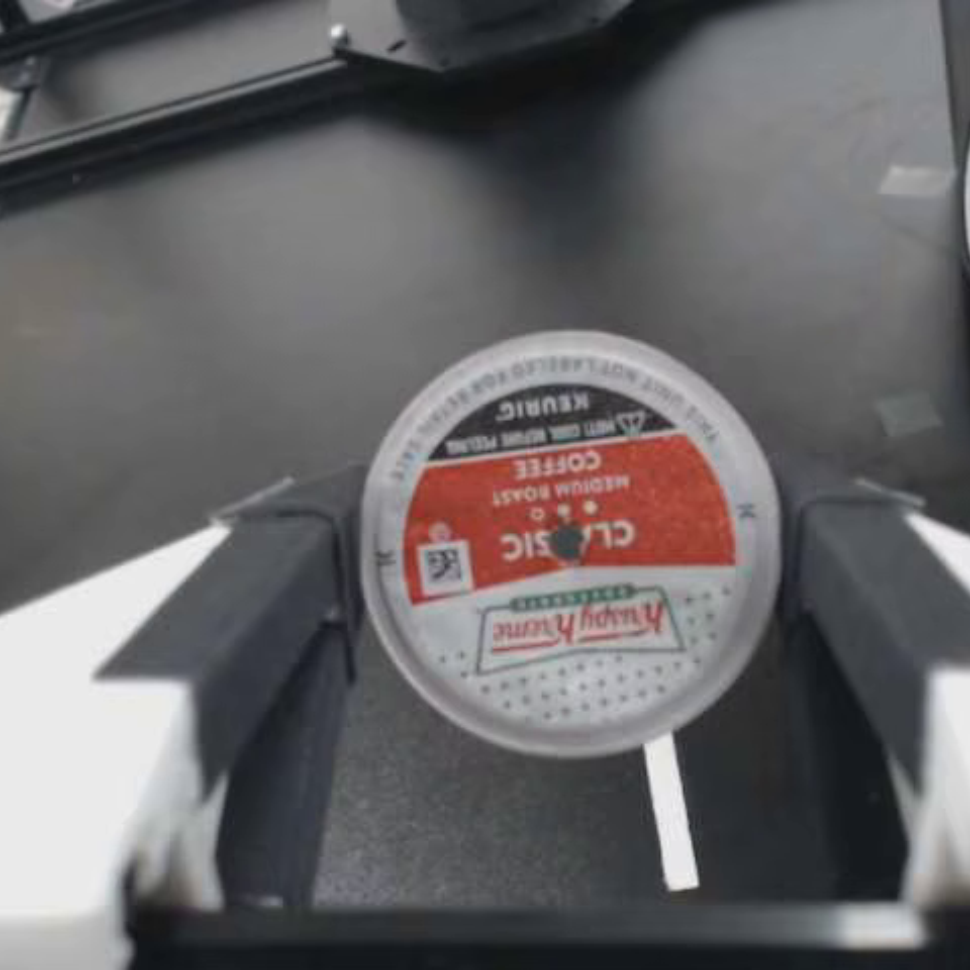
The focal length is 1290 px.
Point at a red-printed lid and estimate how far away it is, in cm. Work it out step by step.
Location: (572, 554)
Opposite edges: (570, 332), (570, 754)
Apparent span = 754 - 332 = 422 px
Real span: about 3.8 cm
Depth = focal length * real span / apparent span = 1290 * 3.8 / 422 = 11.6 cm
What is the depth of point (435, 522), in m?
0.115
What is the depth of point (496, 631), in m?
0.114
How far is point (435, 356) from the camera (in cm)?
54.1
